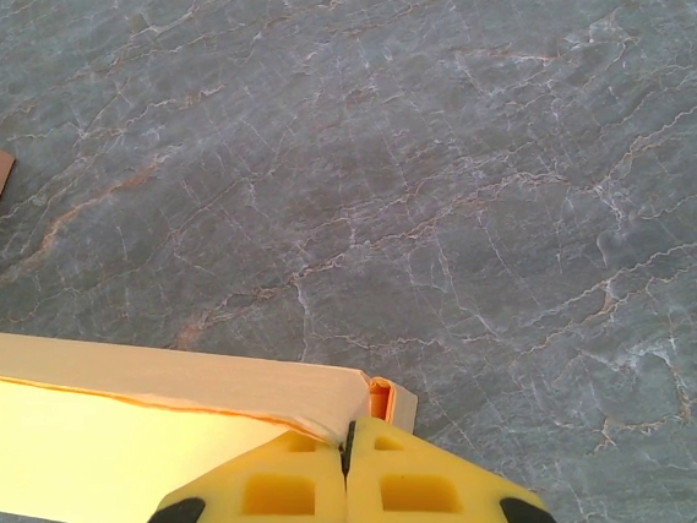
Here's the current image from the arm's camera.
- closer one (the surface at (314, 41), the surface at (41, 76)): the surface at (314, 41)
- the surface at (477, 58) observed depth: 246 millimetres
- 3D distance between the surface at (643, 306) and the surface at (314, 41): 217 millimetres
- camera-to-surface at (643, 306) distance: 197 millimetres
